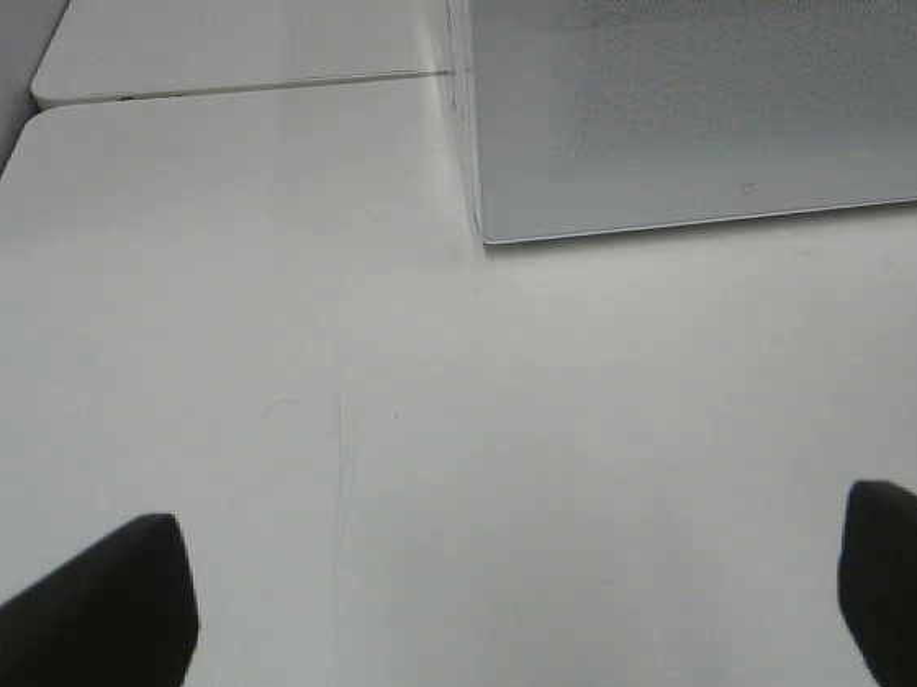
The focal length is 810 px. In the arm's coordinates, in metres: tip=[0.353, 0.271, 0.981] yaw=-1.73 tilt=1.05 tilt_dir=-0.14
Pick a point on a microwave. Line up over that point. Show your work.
Microwave: pixel (611, 115)
Going straight down, the gripper lands: below the image
Gap right in the image ≈ 0.051 m
Gap up in the image ≈ 0.343 m
Image right, in the arm's axes = (cos(yaw), sin(yaw)) = (cos(-1.73), sin(-1.73)) = (-0.159, -0.987)
Image up, in the arm's axes = (-sin(yaw), cos(yaw)) = (0.987, -0.159)
Move = gap right × image right + gap up × image up = 0.051 × (-0.159, -0.987) + 0.343 × (0.987, -0.159) = (0.330, -0.105) m
Goal = tip + move = (0.353, 0.271) + (0.330, -0.105) = (0.683, 0.166) m
Distance to move = √(0.330² + (-0.105)²) = 0.346 m
Lined up before moving (within 0.02 m)? 0.346 ≥ 0.02, so no
